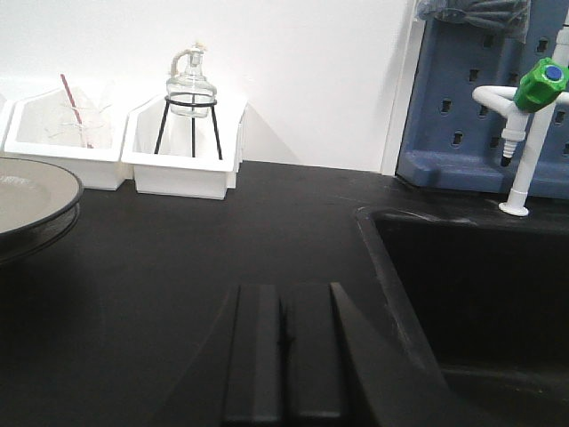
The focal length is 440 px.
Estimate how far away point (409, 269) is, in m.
0.68
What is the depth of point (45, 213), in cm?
41.2
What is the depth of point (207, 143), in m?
0.78
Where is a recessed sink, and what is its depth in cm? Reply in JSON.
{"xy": [471, 294], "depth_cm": 69.3}
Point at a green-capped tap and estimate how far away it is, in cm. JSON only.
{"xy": [533, 107], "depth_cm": 47.9}
